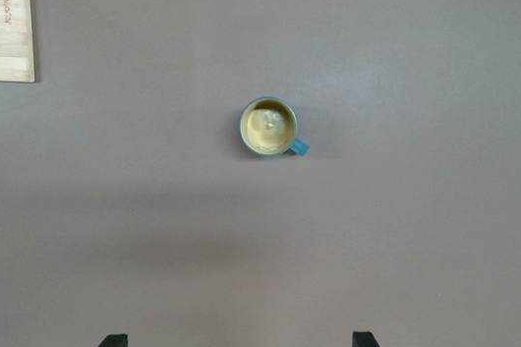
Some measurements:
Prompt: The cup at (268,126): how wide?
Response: 9 cm

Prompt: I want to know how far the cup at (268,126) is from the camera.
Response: 61 cm

